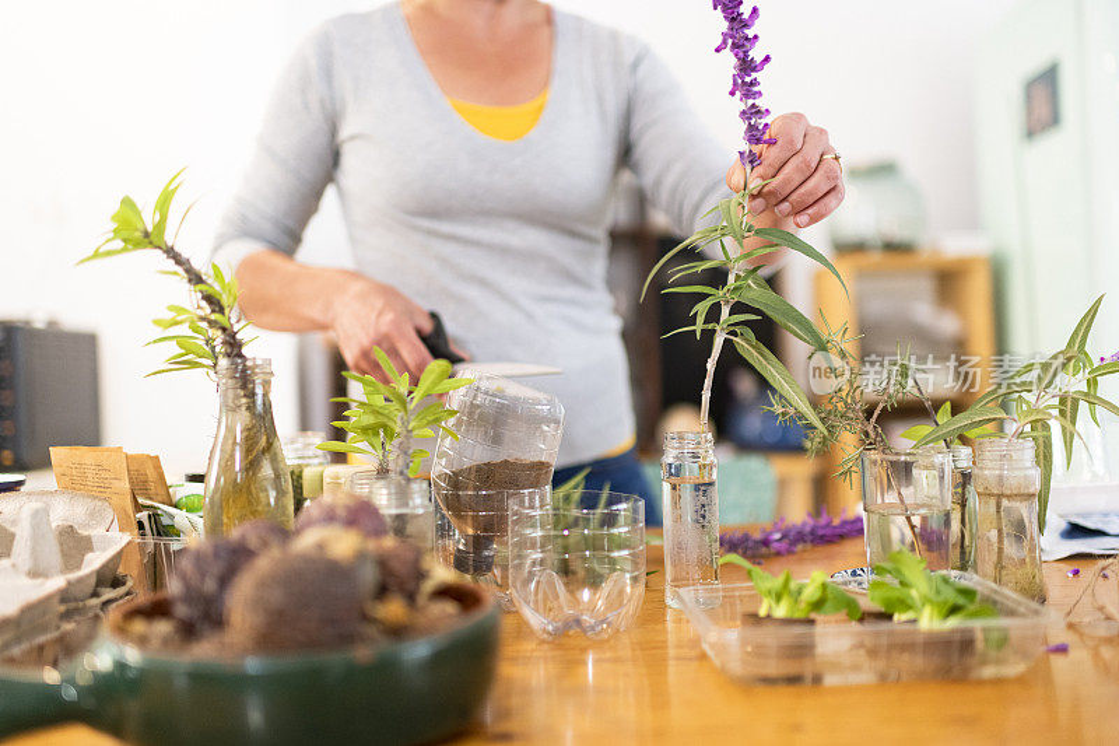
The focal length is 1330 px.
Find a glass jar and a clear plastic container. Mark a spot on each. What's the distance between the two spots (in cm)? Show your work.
Glass jar: pixel (690, 512), depth ≈ 86.3 cm
Clear plastic container: pixel (862, 640), depth ≈ 70.8 cm
Difference across the image ≈ 9.2 cm
Depth difference = 86.3 - 70.8 = 15.5 cm
Straight-line distance = √(difference across the image² + depth difference²) = √(9.2² + 15.5²) = 18.0 cm
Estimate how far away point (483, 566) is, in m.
0.873
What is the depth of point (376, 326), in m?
1.033
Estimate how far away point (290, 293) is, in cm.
119.7
